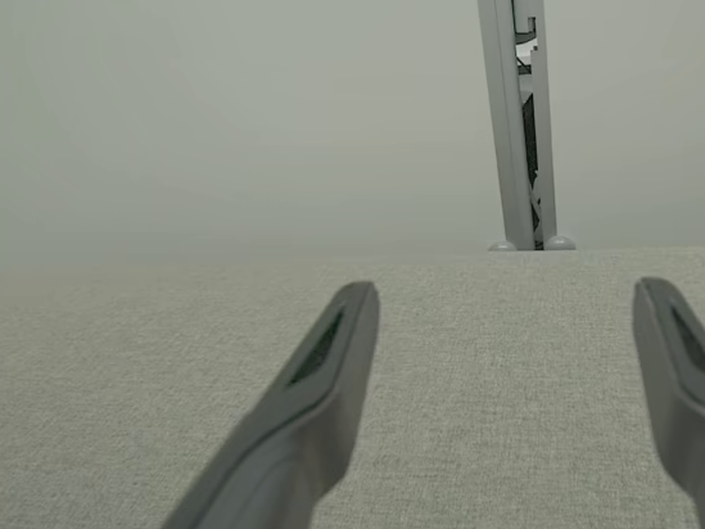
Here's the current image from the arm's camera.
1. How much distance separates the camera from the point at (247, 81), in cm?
About 76.7 cm.
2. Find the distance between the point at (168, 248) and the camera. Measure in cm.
About 91.7 cm.
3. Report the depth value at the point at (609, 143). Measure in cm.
About 67.6 cm.
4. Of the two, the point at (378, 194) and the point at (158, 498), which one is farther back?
The point at (378, 194).
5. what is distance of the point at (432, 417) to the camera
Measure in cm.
About 31.8 cm.
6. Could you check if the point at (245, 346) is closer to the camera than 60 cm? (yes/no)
Yes.
